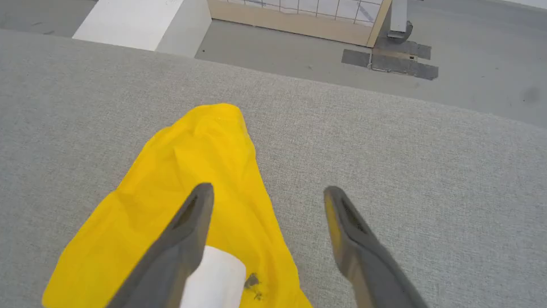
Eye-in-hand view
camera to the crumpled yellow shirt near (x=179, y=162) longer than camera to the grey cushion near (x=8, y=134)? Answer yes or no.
No
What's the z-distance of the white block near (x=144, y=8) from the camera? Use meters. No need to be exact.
Roughly 0.67 m.
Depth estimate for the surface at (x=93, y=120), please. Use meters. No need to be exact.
Looks like 0.28 m.
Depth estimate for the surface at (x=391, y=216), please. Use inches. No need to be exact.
Maybe 9 in.
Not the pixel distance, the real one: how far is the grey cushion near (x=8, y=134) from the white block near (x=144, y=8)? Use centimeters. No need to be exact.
Roughly 52 cm in a straight line.
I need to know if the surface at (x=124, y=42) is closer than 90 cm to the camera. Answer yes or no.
Yes
